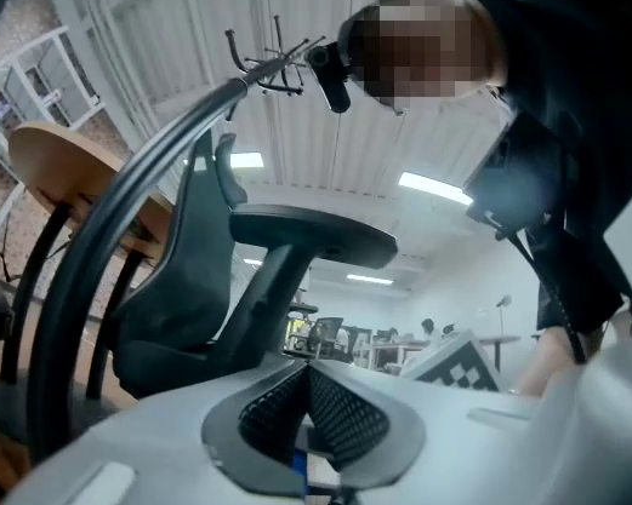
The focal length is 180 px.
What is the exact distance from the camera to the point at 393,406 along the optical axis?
0.054m

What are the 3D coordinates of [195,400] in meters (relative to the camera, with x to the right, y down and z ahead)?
(-0.047, 0.059, 0.050)

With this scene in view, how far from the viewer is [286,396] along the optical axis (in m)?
0.076

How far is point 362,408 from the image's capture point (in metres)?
0.060

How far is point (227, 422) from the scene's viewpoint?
43 millimetres

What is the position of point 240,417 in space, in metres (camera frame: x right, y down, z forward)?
(-0.027, 0.061, 0.048)

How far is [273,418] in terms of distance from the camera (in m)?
0.066

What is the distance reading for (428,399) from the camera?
5.5cm

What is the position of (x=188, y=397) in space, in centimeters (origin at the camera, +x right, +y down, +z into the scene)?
(-5.1, 5.8, 5.0)

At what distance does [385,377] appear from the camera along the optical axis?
0.079 m

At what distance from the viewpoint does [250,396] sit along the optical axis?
0.060m

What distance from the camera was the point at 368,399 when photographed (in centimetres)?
6.0
